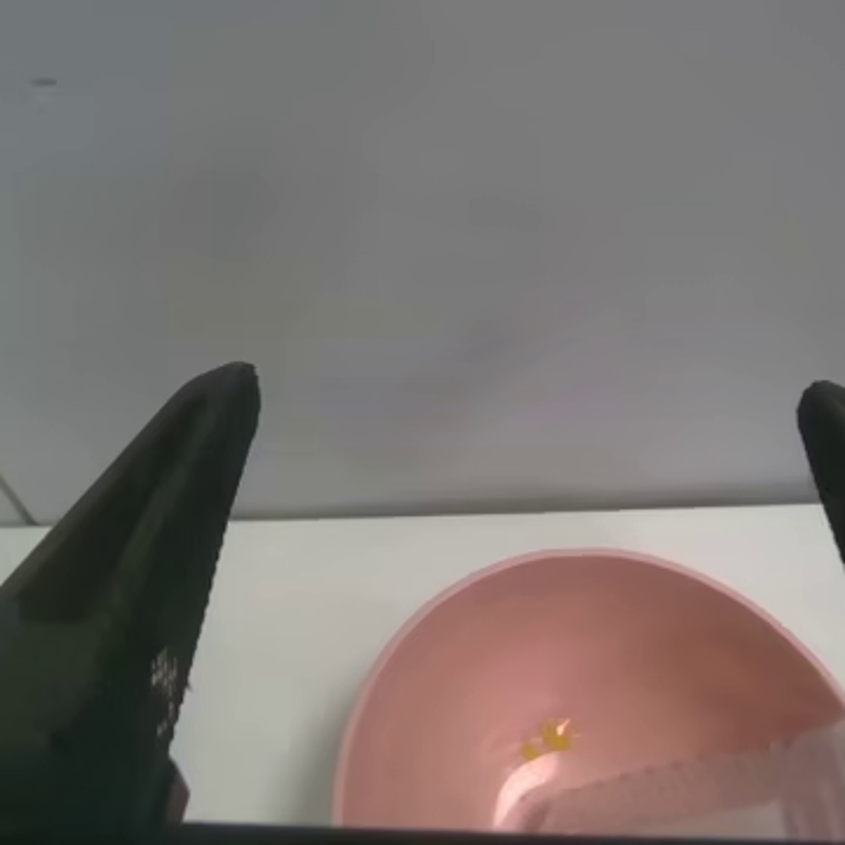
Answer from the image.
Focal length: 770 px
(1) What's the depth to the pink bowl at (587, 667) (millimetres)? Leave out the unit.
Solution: 266
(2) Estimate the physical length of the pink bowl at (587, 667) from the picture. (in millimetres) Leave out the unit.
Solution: 131
